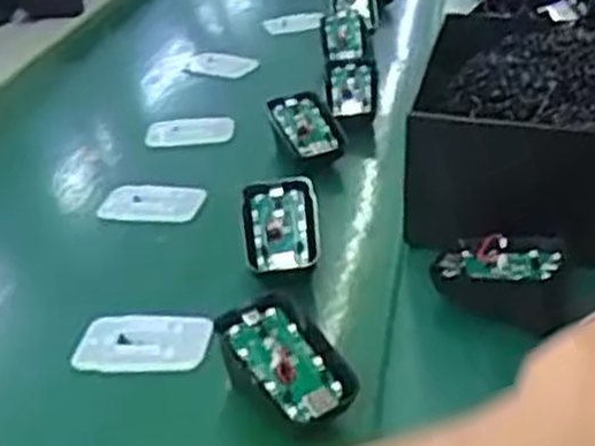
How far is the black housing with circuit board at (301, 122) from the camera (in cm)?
66.6
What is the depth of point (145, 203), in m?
0.619
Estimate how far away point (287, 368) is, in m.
0.417
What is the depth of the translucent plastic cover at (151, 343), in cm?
48.3
